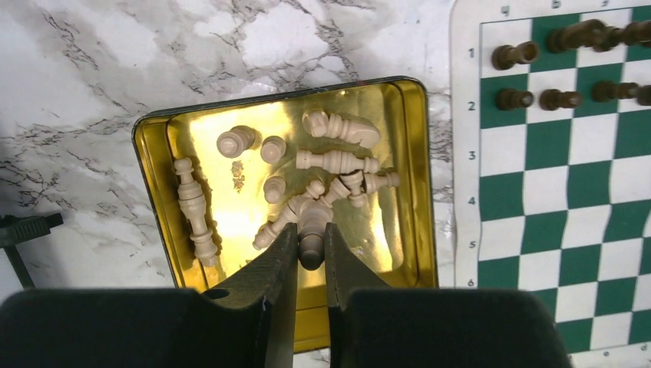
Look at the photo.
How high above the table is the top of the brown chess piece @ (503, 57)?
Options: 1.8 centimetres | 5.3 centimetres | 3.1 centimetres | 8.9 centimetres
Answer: 3.1 centimetres
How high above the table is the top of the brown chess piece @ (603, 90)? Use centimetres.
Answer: 2.5 centimetres
